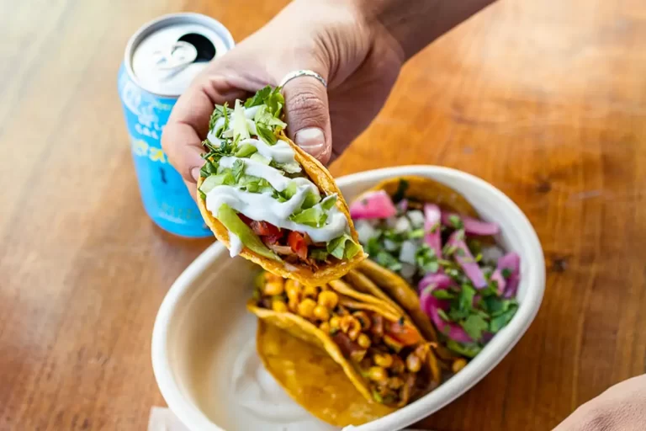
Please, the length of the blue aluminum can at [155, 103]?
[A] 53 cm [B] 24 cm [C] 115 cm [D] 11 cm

[D] 11 cm

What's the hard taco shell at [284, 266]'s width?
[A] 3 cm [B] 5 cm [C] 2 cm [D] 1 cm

[B] 5 cm

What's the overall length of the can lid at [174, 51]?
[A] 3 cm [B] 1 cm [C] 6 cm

[C] 6 cm

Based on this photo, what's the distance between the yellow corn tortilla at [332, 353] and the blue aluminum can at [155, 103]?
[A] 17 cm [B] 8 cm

[A] 17 cm

